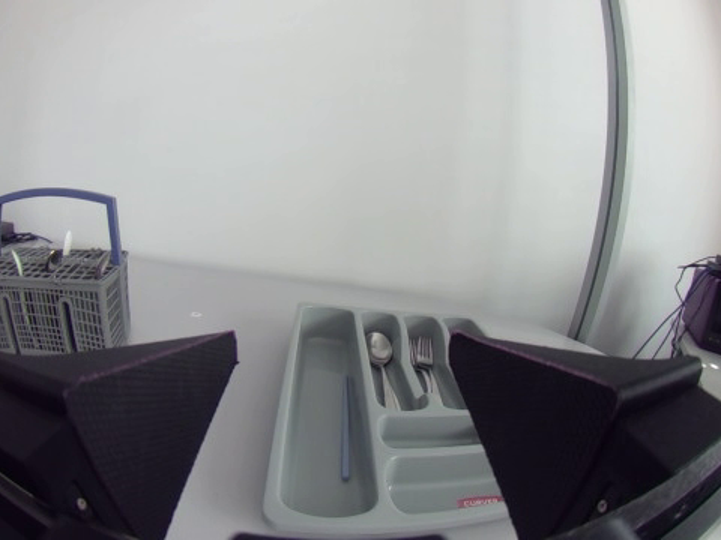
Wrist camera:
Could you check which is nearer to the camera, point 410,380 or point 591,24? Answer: Point 410,380.
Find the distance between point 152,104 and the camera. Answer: I'd say 68 centimetres.
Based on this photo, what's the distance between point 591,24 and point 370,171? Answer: It comes to 86 centimetres.
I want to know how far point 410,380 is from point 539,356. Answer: About 35 centimetres, straight-line.
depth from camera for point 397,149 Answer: That's 75 centimetres.
